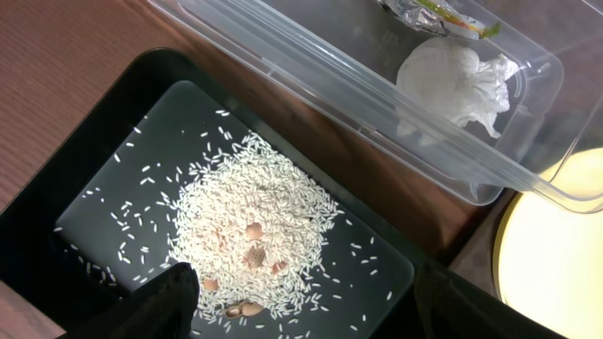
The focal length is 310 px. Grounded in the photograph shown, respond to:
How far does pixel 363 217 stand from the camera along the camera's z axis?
0.798ft

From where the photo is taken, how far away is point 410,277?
24.8 cm

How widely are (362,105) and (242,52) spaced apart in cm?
10.2

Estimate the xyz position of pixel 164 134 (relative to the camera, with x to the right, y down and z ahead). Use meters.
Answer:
(-0.109, -0.028, 0.239)

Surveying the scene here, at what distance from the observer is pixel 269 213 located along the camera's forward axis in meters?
0.233

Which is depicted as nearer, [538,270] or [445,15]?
[445,15]

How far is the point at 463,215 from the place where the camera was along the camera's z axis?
0.252m

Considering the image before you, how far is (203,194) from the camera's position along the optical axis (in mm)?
238

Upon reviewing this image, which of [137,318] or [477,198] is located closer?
[137,318]

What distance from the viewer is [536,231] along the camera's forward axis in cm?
24.6

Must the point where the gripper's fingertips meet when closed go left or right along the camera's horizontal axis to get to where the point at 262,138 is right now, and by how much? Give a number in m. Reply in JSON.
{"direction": "left", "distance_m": 0.032}

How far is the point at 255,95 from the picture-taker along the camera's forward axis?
24.6 cm

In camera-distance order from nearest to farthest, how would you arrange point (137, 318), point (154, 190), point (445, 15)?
1. point (137, 318)
2. point (445, 15)
3. point (154, 190)

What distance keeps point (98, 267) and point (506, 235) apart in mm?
321

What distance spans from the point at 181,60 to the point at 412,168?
0.192m

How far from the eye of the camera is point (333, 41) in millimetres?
246

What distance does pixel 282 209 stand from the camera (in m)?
0.236

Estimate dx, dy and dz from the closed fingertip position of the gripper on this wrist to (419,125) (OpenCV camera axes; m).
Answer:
(0.062, -0.057, 0.065)

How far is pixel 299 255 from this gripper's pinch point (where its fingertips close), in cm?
14.9

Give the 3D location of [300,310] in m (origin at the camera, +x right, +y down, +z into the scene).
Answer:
(-0.003, 0.111, 0.242)

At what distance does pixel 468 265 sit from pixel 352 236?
9.9 cm

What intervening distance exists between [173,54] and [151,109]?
5.6 centimetres

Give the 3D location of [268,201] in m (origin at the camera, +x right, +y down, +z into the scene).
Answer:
(-0.028, 0.024, 0.236)

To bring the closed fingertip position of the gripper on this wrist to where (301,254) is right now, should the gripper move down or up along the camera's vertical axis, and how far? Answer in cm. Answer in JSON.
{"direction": "down", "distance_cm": 3.3}

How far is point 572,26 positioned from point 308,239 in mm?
291

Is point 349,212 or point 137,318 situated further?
point 349,212

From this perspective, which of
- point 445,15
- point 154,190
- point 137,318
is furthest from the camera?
point 154,190
